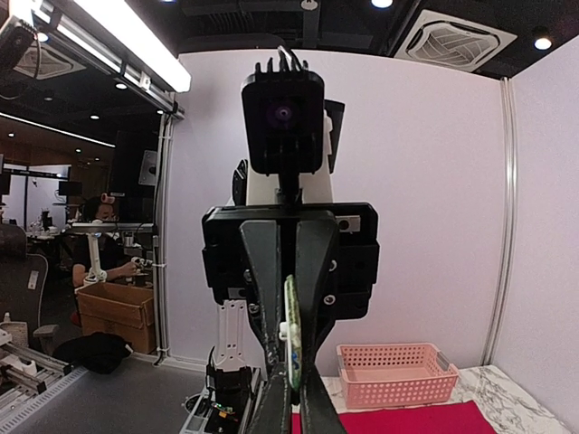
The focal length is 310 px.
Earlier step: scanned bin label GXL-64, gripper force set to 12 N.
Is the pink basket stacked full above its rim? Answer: No, nothing shows above it.
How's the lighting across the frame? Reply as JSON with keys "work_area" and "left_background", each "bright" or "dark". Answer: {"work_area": "bright", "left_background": "dark"}
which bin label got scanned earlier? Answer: GXL-64
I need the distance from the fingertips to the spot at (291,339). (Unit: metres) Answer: About 0.014 m straight-line.
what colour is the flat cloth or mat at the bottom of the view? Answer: It's red.
